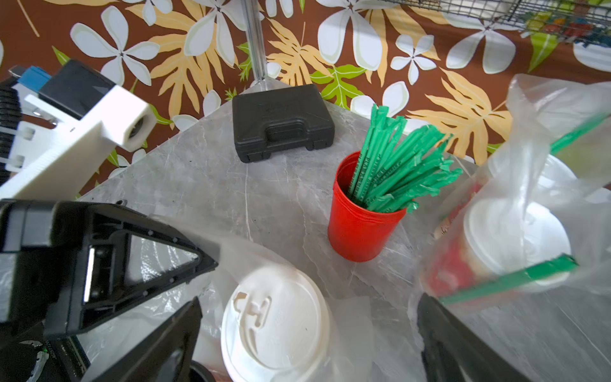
(1) To slide the green straw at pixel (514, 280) away from the centre of the photo, which side of it should you push on, left or right?
Solution: Left
(2) If this photo were flipped top-to-bottom, would the green straw appear to the left or right of the white lid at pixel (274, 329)?
Solution: Right
